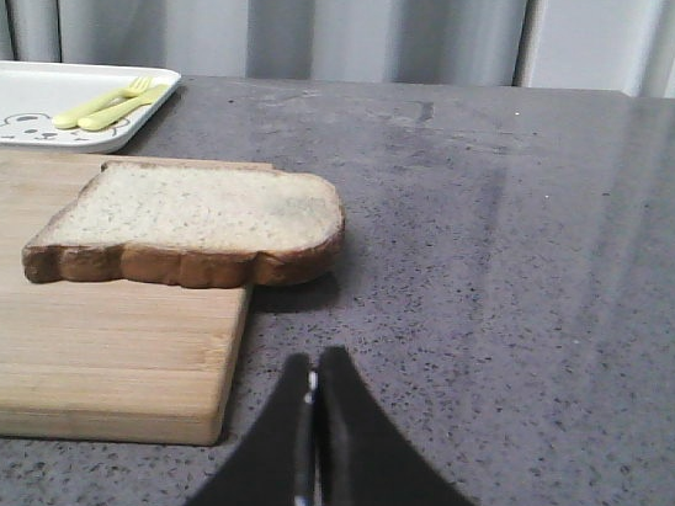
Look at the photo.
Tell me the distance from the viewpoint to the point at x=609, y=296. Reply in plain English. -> The point at x=609, y=296 is at a depth of 31.9 centimetres.
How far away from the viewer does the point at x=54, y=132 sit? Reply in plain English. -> Seen from the camera, the point at x=54, y=132 lies at a depth of 49.2 centimetres.
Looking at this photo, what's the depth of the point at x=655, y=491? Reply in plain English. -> The point at x=655, y=491 lies at roughly 20.9 centimetres from the camera.
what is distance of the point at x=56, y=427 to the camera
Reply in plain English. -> Along the camera's viewing axis, the point at x=56, y=427 is 20.4 centimetres out.
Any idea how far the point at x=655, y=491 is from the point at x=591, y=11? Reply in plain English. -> A straight line from the point at x=655, y=491 to the point at x=591, y=11 would be 63.8 centimetres long.
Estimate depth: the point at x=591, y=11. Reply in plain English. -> Along the camera's viewing axis, the point at x=591, y=11 is 70.5 centimetres out.
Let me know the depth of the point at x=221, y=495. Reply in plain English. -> The point at x=221, y=495 is at a depth of 7.0 centimetres.
